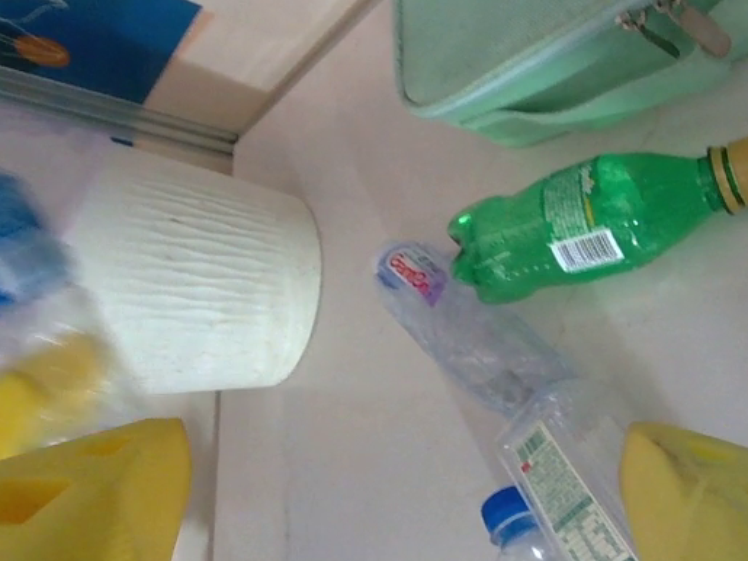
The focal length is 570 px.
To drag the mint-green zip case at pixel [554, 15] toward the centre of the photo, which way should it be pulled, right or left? Left
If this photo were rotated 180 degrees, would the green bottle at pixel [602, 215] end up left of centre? Yes
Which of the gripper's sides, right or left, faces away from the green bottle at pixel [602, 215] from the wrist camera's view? Left
